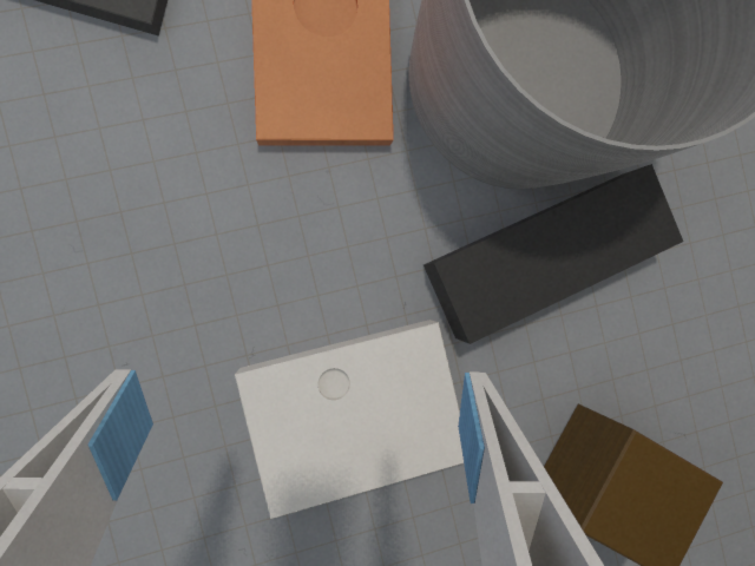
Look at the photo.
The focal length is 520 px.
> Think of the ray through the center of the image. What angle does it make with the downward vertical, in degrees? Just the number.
7
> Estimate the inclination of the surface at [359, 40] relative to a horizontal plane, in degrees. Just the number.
0
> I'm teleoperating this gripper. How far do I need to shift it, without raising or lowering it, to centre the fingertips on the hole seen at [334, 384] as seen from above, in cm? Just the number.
2.8
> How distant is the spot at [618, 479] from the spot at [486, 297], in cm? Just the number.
10.1
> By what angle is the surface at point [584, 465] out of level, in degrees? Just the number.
90
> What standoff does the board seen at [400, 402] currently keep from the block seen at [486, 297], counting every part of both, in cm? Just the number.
0.9
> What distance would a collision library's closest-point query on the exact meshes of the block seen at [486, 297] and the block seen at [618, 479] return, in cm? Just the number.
6.2
